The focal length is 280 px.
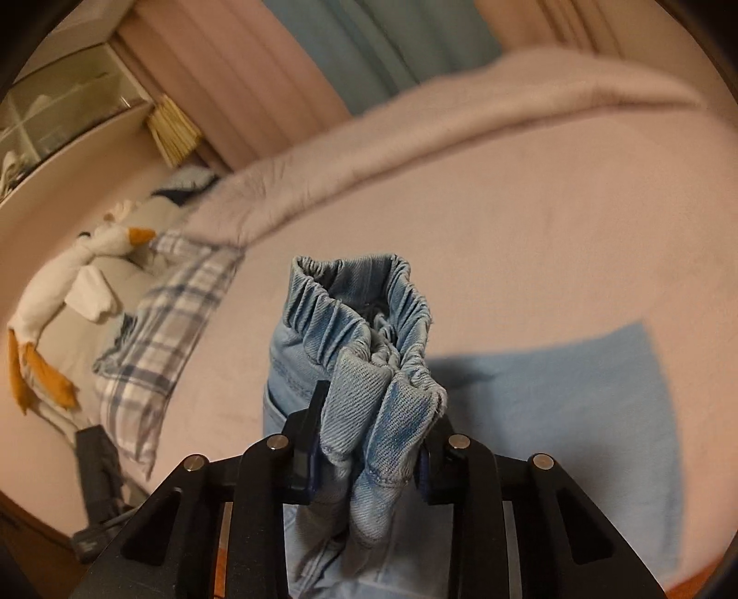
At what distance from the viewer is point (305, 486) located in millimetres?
68

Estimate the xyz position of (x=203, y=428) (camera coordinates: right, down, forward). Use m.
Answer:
(-0.257, 0.176, 0.365)

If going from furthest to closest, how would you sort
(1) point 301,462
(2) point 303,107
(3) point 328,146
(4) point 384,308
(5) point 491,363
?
(2) point 303,107 > (3) point 328,146 > (5) point 491,363 > (4) point 384,308 > (1) point 301,462

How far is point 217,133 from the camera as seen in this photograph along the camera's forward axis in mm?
1193

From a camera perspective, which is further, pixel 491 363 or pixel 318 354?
pixel 491 363

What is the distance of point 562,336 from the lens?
0.598 feet

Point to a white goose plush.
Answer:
[69,286]

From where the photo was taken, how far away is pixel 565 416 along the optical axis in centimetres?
14.3

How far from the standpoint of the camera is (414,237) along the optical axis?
1.245 feet

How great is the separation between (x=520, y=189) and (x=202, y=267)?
790mm

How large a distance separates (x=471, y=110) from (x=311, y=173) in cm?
48.8

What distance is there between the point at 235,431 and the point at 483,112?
28.07 inches

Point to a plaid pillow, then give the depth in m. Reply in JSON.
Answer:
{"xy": [162, 332], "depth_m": 0.551}

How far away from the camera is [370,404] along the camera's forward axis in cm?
8.3

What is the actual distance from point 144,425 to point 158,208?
98.9 cm

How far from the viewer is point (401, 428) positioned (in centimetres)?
8.0

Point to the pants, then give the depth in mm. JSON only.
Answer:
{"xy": [577, 406], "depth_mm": 142}

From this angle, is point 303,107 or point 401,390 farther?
point 303,107

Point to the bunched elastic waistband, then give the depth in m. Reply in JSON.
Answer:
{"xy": [360, 318], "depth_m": 0.101}

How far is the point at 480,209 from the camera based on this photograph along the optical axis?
33.9 centimetres

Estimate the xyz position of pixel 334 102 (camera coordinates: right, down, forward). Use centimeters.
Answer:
(-16.4, -103.8, 109.6)
